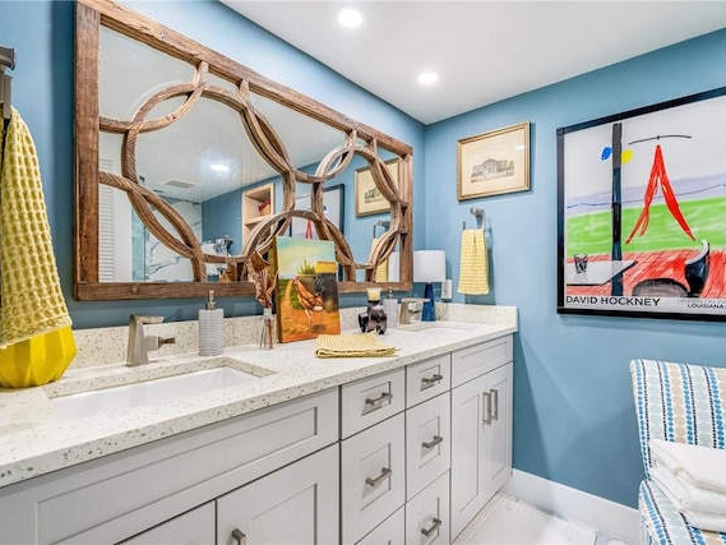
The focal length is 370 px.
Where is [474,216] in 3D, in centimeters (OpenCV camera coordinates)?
(72, -36, 239)

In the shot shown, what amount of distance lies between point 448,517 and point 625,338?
4.00 ft

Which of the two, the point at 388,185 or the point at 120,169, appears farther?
the point at 388,185

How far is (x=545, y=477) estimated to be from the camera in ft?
6.80

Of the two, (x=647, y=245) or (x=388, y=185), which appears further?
(x=388, y=185)

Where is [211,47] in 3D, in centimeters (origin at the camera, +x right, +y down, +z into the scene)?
(-60, -89, 146)

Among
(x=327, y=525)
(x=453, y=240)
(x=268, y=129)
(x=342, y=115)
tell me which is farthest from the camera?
(x=453, y=240)

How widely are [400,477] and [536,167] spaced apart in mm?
1803

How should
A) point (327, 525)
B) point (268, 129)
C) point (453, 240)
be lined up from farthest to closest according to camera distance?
point (453, 240) > point (268, 129) > point (327, 525)

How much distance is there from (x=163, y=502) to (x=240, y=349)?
0.74 meters

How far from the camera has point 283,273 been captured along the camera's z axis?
1.62 meters

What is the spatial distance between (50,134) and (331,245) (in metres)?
1.11

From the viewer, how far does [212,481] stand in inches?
32.1

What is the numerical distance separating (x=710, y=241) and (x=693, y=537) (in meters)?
1.20

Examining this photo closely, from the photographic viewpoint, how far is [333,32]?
165cm

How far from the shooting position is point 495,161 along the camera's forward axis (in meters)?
2.29

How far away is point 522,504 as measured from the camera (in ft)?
6.83

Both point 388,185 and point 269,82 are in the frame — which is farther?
point 388,185

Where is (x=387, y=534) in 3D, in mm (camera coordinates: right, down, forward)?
(84, 904, 1276)

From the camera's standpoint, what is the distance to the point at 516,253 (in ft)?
7.26

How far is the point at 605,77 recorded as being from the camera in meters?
1.93

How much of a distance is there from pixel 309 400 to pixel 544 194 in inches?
70.6

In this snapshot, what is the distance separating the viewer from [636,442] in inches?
70.6
